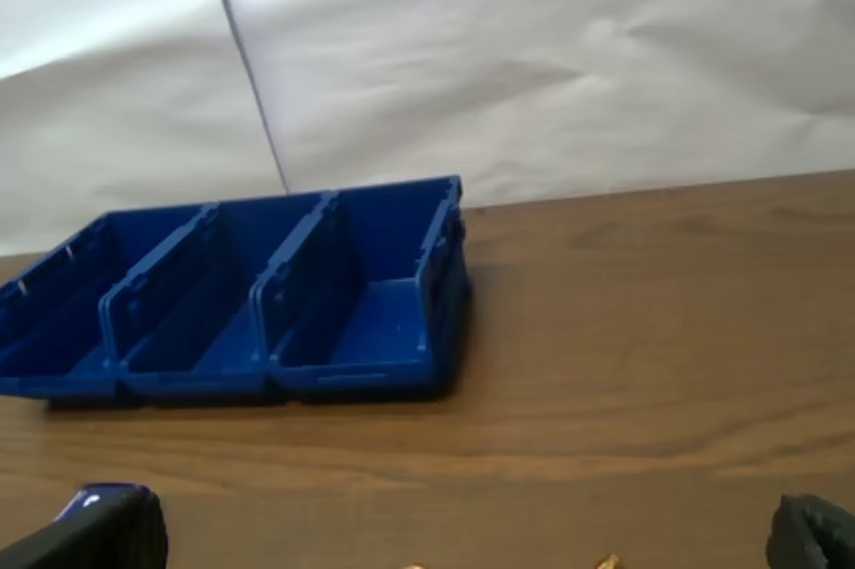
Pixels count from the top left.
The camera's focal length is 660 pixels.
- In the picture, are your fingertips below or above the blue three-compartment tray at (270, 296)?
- Below.
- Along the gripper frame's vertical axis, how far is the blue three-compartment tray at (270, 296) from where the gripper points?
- 10.5 cm down.
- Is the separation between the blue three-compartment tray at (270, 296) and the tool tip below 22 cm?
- No.
